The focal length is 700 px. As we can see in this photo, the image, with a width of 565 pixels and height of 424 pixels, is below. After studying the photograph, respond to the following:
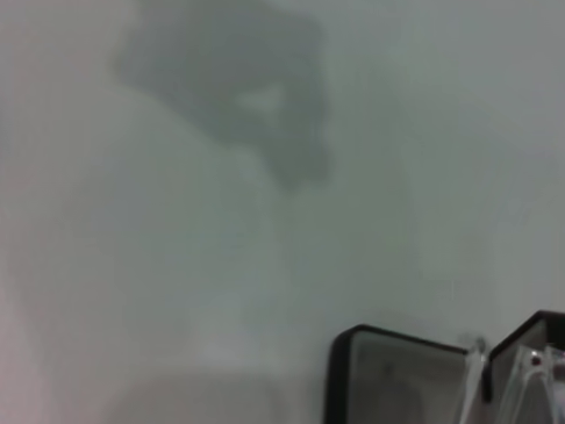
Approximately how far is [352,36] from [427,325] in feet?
0.472

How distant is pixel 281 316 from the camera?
0.270 metres

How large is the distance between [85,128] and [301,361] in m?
0.117

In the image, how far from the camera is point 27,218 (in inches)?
9.48

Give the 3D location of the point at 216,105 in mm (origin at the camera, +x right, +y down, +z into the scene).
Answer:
(-27, -44, 291)

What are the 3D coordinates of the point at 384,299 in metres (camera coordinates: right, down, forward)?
(0.043, 0.037, 0.293)

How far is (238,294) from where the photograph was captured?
265mm

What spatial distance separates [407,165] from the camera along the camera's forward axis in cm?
32.7

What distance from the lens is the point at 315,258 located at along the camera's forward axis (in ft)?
0.938

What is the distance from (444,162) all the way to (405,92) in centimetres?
4.0

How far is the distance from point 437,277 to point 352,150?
0.068 metres

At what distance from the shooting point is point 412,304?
29.9 centimetres

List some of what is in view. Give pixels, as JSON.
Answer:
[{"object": "transparent plastic wraparound glasses", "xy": [521, 416]}]

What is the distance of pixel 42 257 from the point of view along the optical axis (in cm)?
23.8

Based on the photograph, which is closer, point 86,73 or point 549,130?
point 86,73

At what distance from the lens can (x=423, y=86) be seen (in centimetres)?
35.3
